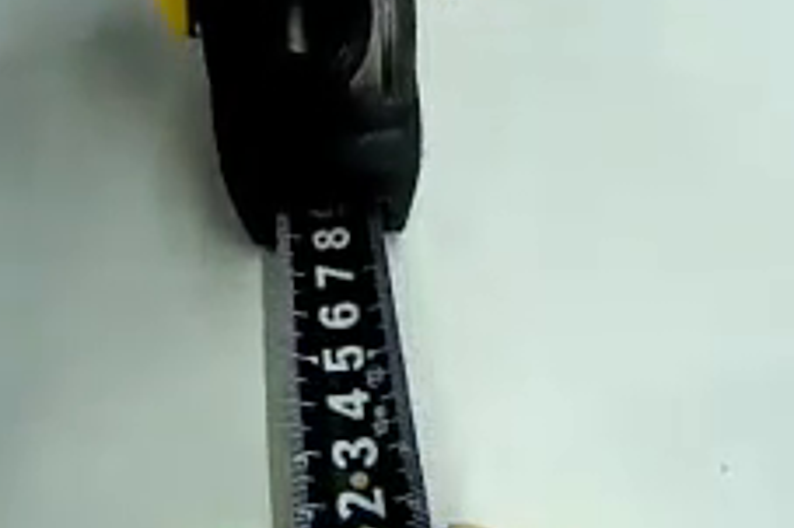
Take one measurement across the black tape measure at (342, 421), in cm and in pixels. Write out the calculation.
Actual size ~ 2.1 cm
Edges: (291, 428), (409, 414)
Size in pixels = sqrt((409 - 291)**2 + (428 - 414)**2) = 119 px
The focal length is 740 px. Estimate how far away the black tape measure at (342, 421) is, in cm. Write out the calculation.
Depth = focal length * actual size / size in pixels = 740 * 2.1 / 119 = 13.1 cm
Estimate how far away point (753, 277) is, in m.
0.160
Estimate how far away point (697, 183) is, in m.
0.181
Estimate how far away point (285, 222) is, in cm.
16.3
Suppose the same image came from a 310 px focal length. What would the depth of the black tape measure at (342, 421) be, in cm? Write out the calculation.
Depth = focal length * actual size / size in pixels = 310 * 2.1 / 119 = 5.5 cm
